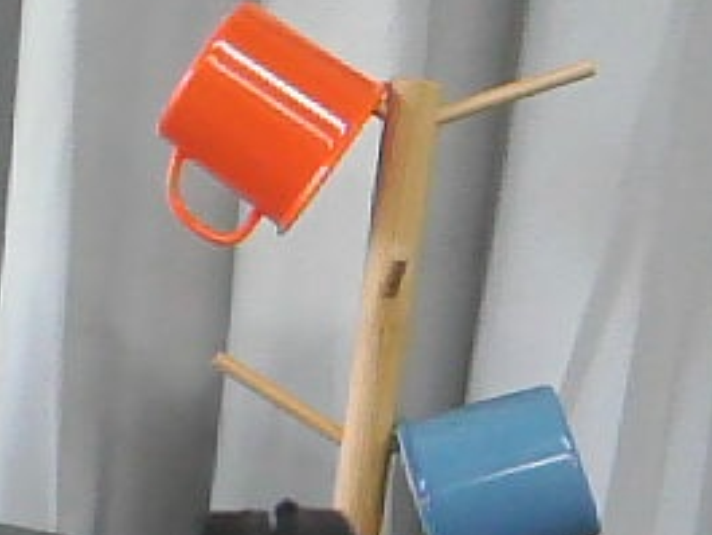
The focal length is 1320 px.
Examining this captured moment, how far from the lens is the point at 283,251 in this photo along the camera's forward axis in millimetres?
708

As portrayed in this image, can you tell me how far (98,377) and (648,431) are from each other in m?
0.30

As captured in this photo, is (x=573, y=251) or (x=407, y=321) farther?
(x=573, y=251)

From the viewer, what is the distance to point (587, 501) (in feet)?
1.77

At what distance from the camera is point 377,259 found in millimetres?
524

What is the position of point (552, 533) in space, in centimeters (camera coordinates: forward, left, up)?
(54.1, -7.9, -10.8)

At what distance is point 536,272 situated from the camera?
680mm

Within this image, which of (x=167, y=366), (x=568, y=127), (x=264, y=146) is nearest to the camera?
(x=264, y=146)

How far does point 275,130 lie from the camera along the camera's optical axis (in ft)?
1.67

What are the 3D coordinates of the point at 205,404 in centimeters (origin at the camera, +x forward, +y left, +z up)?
(75.4, 8.6, -7.9)

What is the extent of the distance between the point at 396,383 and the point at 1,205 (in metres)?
0.32

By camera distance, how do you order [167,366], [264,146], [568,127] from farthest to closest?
[167,366] > [568,127] > [264,146]

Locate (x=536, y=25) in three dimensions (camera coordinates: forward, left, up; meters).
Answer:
(0.669, -0.089, 0.120)

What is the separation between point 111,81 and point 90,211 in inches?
2.79

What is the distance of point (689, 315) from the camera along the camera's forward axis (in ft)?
2.20

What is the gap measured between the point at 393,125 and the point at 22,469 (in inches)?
13.85

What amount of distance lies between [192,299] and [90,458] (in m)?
0.11

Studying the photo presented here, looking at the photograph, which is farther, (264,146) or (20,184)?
(20,184)

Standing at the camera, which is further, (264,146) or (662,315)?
(662,315)

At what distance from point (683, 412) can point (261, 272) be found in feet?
0.75

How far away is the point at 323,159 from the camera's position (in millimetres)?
508

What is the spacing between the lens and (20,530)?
0.74m

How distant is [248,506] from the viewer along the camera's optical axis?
73.8cm
